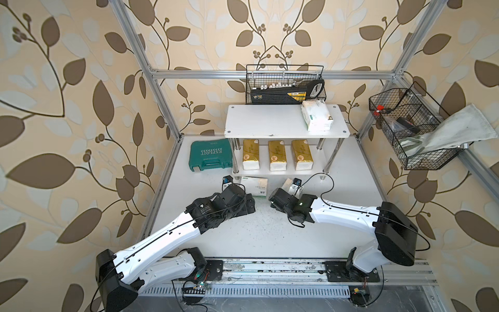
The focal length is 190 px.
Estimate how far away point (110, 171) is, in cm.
71.8
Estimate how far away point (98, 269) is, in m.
0.411
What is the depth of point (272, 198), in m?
0.663
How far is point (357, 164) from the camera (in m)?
1.090
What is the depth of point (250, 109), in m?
0.855
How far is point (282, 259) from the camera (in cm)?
79.3
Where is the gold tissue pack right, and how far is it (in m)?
(303, 159), 0.933 m
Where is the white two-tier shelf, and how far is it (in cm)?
(265, 123), 79.6 cm
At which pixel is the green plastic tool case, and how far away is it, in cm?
(211, 154), 107.0 cm
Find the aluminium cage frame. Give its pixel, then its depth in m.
(159, 78), 0.966 m
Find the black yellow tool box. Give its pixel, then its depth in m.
(293, 92), 0.827 m
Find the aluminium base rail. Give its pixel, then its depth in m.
(240, 278), 0.740 m
